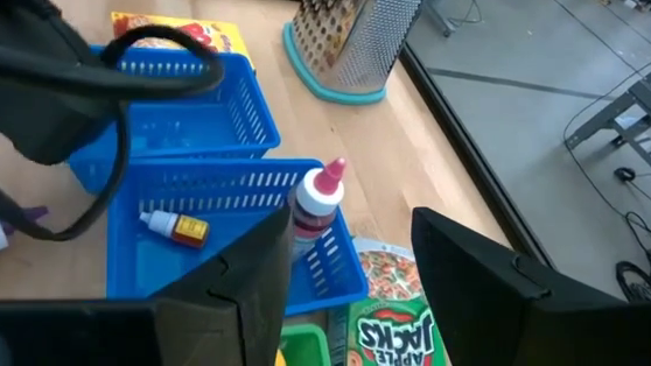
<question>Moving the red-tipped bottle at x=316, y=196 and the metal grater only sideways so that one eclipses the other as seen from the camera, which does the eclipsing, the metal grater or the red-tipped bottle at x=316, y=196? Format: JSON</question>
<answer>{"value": "the red-tipped bottle"}</answer>
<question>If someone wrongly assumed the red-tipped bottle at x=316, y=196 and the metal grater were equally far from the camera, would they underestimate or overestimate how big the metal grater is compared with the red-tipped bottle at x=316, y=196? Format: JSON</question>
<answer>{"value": "underestimate"}</answer>
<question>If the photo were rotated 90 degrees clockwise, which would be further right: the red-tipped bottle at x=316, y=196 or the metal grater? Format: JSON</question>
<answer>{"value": "the metal grater"}</answer>
